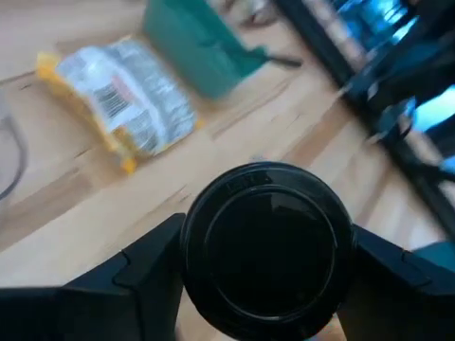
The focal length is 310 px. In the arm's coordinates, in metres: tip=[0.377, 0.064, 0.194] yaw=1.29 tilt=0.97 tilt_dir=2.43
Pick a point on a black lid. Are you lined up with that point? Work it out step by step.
Black lid: at (268, 245)
Spot straight below the gripper: (255, 226)
Offset right in the image ~ -0.015 m (measured parallel to the ground, though from here the point appears right of the landing spot)
Offset up in the image ~ -0.015 m
Image right, in the arm's axes = (cos(yaw), sin(yaw)) = (cos(1.29), sin(1.29)) = (0.277, 0.961)
Image up, in the arm's axes = (-sin(yaw), cos(yaw)) = (-0.961, 0.277)
Move = offset right * image right + offset up * image up = -0.015 * (0.277, 0.961) + (-0.015) * (-0.961, 0.277) = (0.010, -0.019) m
Target = tip + move = (0.377, 0.064) + (0.010, -0.019) = (0.387, 0.045) m
Distance to move = sqrt(0.010**2 + (-0.019)**2) = 0.021 m
Lined up (within 0.02 m)? 0.021 >= 0.02, so no
